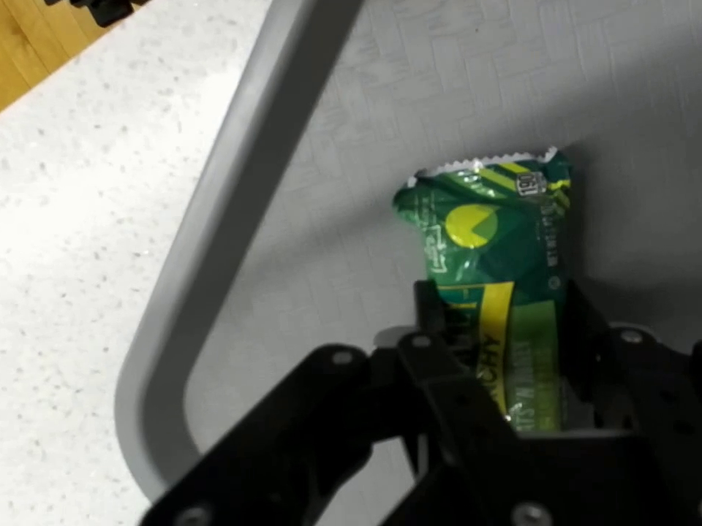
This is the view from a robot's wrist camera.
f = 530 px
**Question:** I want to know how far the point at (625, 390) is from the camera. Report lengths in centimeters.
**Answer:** 9.8

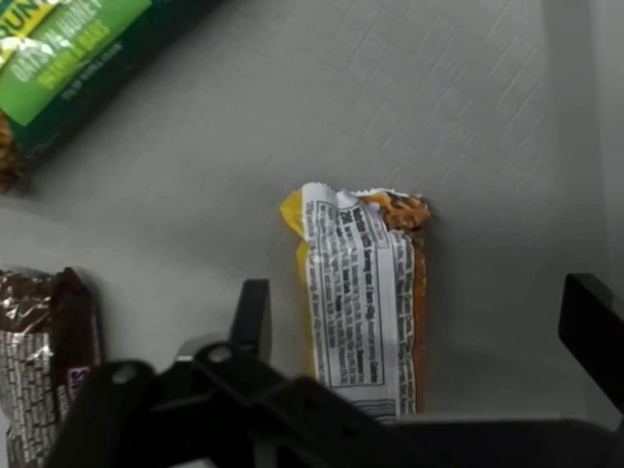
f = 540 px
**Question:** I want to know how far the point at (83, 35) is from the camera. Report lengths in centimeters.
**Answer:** 15.0

